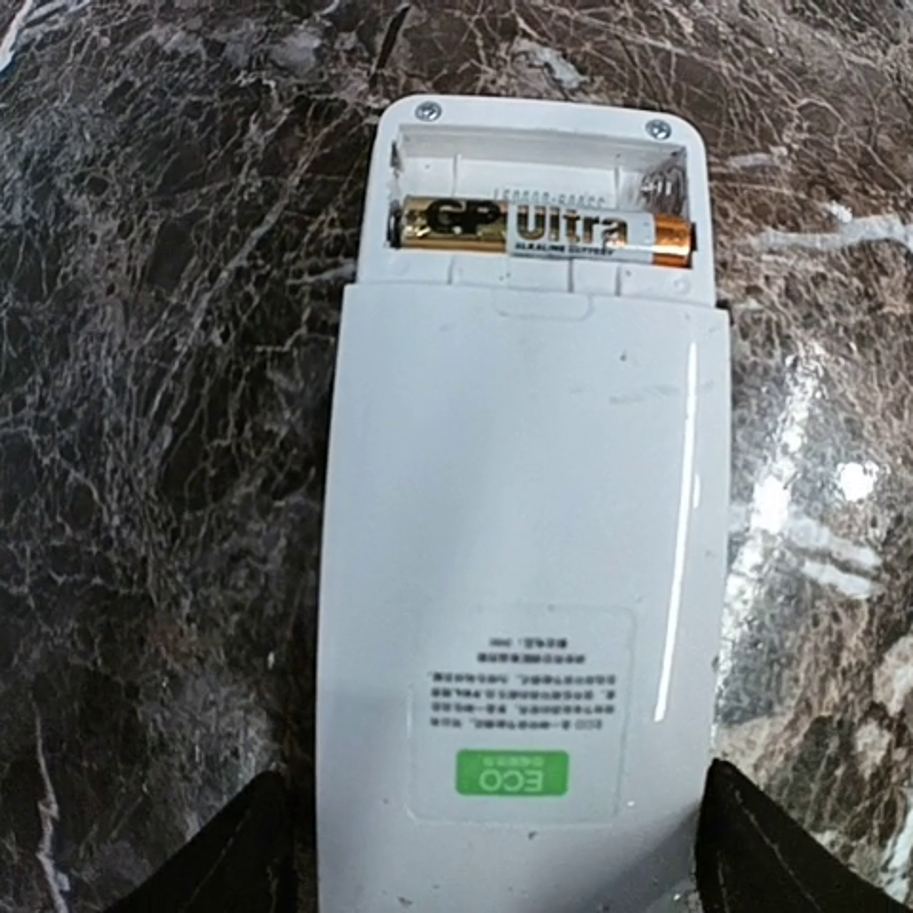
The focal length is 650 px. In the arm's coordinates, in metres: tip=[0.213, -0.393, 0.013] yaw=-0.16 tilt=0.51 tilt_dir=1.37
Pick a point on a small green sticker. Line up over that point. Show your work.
Small green sticker: at (512, 775)
Going straight down, the gripper lands at: (497, 804)
Offset right in the image ≈ 0.001 m
Offset up in the image ≈ 0.010 m
Image right, in the arm's axes = (cos(yaw), sin(yaw)) = (cos(-0.16), sin(-0.16)) = (0.987, -0.159)
Image up, in the arm's axes = (-sin(yaw), cos(yaw)) = (0.159, 0.987)
Move = offset right · image right + offset up · image up = 0.001 · (0.987, -0.159) + 0.010 · (0.159, 0.987) = (0.003, 0.010) m
Goal = tip + move = (0.213, -0.393) + (0.003, 0.010) = (0.216, -0.383) m
Length of the move = √(0.003² + 0.010²) = 0.010 m
Lined up before the move (within 0.02 m)? 0.010 < 0.02, so yes
